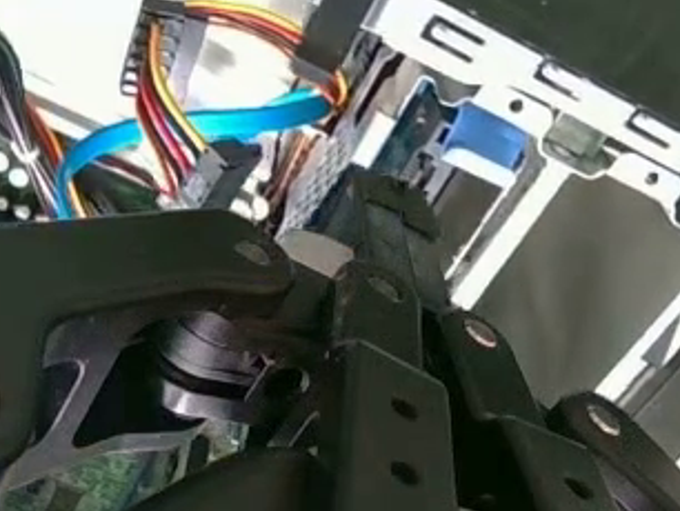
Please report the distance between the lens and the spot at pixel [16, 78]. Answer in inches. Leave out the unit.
10.9
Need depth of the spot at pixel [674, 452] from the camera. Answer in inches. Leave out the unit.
8.5
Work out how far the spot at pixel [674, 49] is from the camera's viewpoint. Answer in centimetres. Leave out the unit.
16.6
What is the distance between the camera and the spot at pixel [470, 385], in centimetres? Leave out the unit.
11.5
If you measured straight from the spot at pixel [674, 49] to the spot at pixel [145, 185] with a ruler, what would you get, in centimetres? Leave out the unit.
19.9
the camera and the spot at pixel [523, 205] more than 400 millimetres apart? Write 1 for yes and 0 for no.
0
